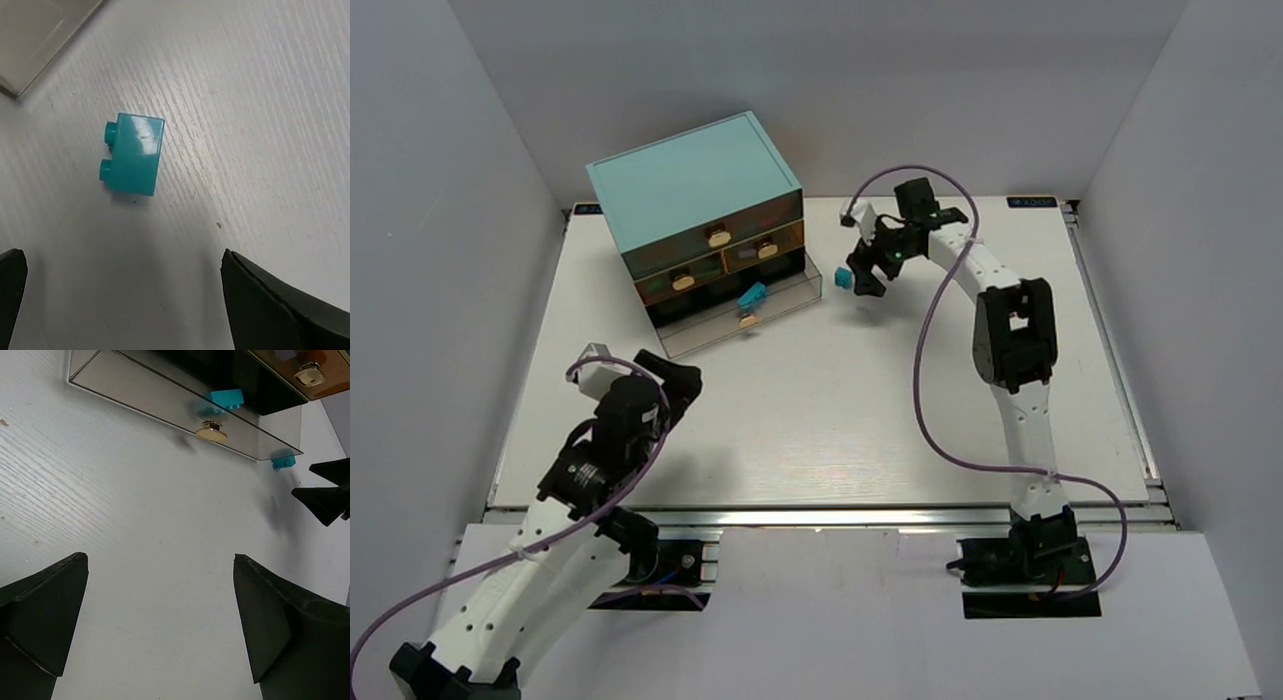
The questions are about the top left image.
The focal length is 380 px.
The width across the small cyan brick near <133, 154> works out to 0.019m.
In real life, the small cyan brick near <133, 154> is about 0.032m long.
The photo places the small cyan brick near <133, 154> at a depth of 0.151m.
